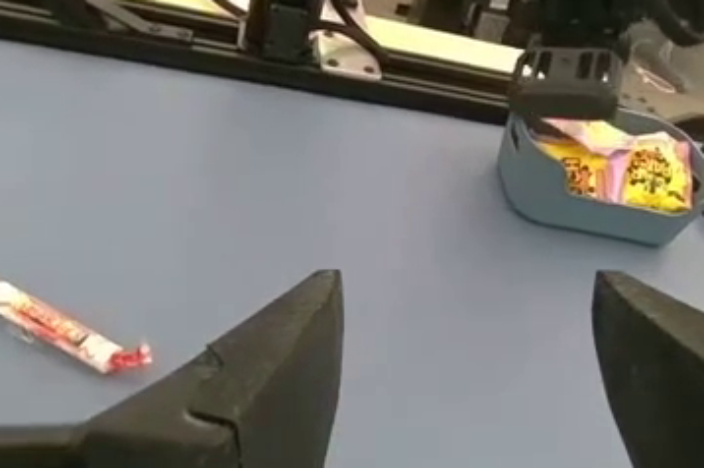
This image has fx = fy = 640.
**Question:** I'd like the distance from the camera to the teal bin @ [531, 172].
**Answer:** 17.1 inches

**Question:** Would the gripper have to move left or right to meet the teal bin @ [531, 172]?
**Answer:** right

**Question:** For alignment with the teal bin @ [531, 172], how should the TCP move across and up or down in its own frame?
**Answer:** 2.8 inches right, then 3.5 inches down

